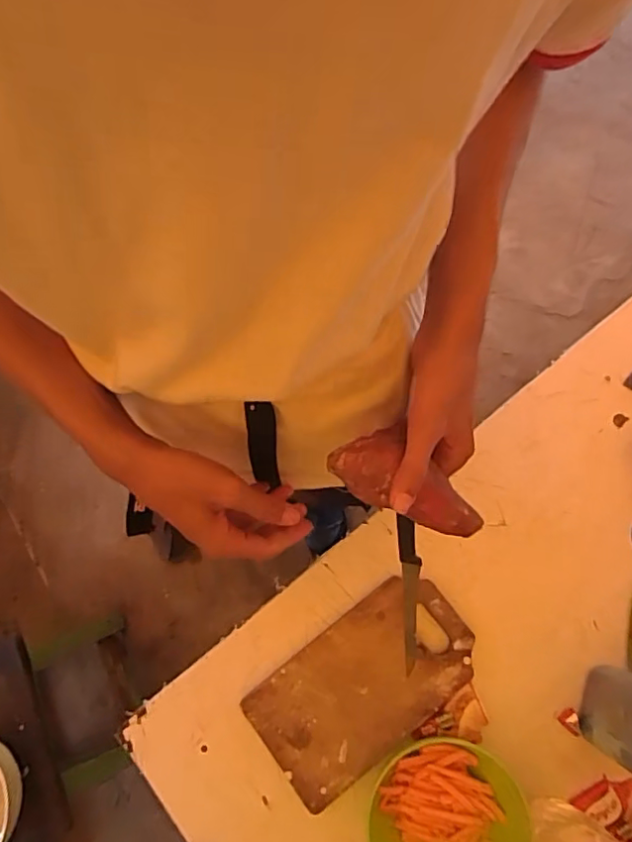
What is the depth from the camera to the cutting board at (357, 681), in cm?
61.9
